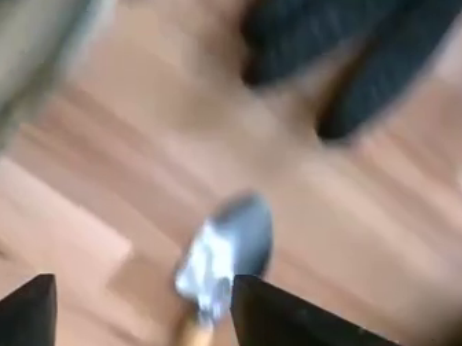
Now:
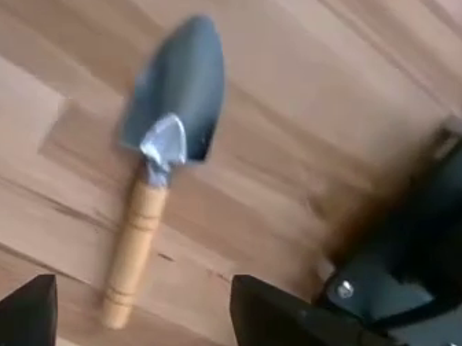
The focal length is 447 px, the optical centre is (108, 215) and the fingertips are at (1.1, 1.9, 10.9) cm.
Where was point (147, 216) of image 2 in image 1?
out of view
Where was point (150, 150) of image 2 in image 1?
[200, 295]
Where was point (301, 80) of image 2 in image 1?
[345, 249]
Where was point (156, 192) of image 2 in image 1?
[202, 331]
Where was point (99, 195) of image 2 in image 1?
[153, 328]
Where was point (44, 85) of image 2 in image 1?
[118, 236]
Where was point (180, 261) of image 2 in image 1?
out of view
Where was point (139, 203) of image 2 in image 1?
[187, 338]
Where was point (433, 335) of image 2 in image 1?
out of view
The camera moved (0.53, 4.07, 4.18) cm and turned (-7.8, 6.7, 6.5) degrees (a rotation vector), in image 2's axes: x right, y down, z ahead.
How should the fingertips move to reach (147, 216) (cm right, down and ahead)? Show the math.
In image 1: out of view, so can't triangulate
Depth ~ 24.2 cm
Right of the camera = (x - centre x) * depth / focal length = (147 - 108) * 24.2 / 447 = 2.1 cm
Down from the camera = (y - centre y) * depth / focal length = (216 - 215) * 24.2 / 447 = 0.1 cm
From the fingertips = (right, down, depth) - fingertips = (2.1, 0.1, 24.2) - (1.1, 1.9, 10.9) = (1.0, -1.8, 13.3) cm
Between the fingers? no
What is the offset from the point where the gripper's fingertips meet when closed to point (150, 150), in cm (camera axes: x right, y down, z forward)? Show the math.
In image 1: (200, 295)
Lens distortion: small
With the camera's turn undone = (200, 295) rotated by (7.8, -6.7, -6.5) degrees = (150, 225)
Parallax in y = 225 - 150 = 75 px
Pixels from centre = 225 - 215 = 10 px
Depth = (focal length * move down - pixels from centre * move ahead) / parallax = (447 * 4.07 - 10 * 4.18) / 75 = (1819.29 - 41.8) / 75 = 1777.49 / 75 = 23.7 cm
Right of the camera = (x - centre x) * depth / focal length = (150 - 108) * 23.7 / 447 = 2.2 cm
Down from the camera = (y - centre y) * depth / focal length = (150 - 215) * 23.7 / 447 = -3.4 cm
From the fingertips = (right, down, depth) - fingertips = (2.2, -3.4, 23.7) - (1.1, 1.9, 10.9) = (1.1, -5.3, 12.8) cm
Between the fingers? no
